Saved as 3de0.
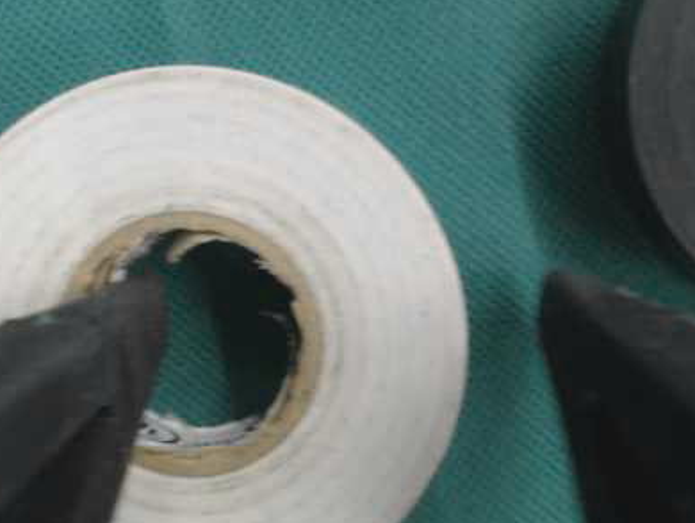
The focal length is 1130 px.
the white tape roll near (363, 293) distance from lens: 15.5cm
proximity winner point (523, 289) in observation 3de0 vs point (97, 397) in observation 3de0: point (97, 397) in observation 3de0
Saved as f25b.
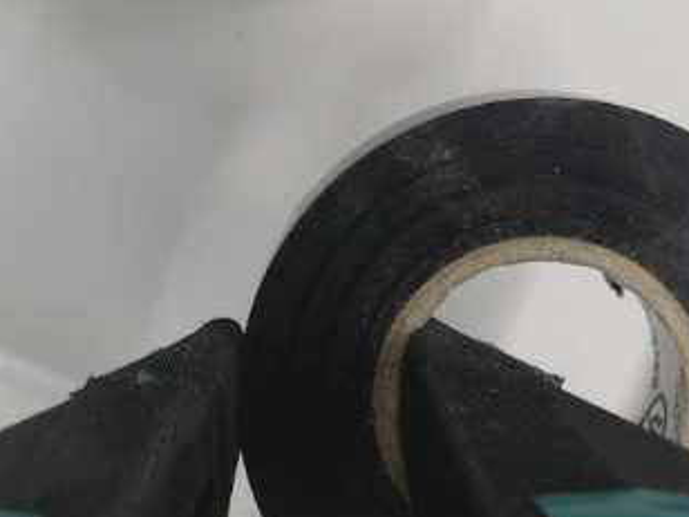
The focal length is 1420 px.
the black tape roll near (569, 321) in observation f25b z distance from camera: 21.3cm
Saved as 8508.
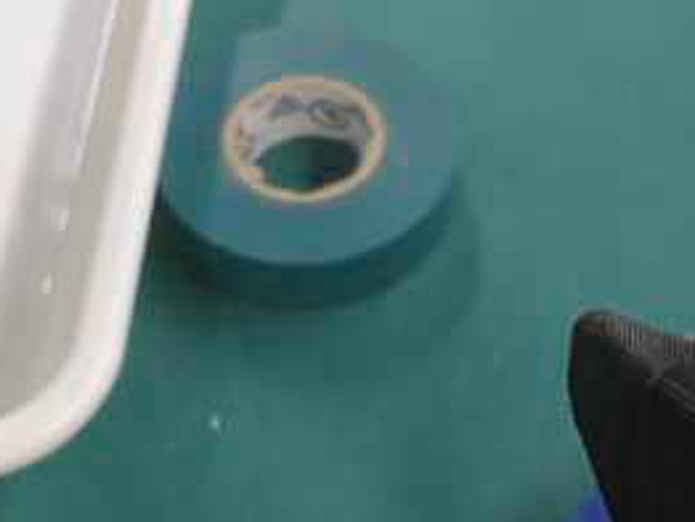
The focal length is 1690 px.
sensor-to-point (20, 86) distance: 41.3cm
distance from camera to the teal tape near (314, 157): 40.0cm
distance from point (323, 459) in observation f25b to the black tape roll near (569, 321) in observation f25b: 8.1cm
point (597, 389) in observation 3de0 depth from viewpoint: 13.7cm
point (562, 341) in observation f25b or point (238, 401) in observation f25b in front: point (238, 401) in observation f25b
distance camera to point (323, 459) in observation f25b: 14.1cm
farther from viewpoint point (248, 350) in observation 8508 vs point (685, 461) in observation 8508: point (248, 350) in observation 8508
